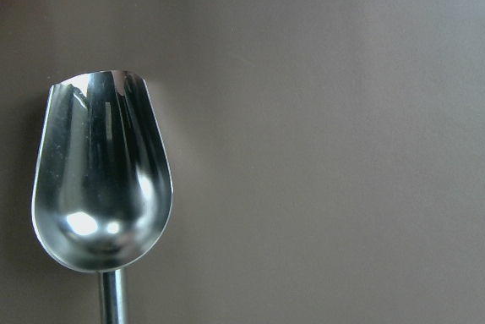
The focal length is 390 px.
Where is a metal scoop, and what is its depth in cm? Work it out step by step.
Position in the image: (102, 197)
Edges: (92, 271), (119, 71)
Span in pixels = √((119 - 92)² + (271 - 71)²) = 202 px
Real span ≈ 14.8 cm
Distance = focal length · real span / span in pixels = 390 · 14.8 / 202 = 28.6 cm
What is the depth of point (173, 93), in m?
0.32
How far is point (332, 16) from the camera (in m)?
0.33
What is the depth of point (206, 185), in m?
0.32
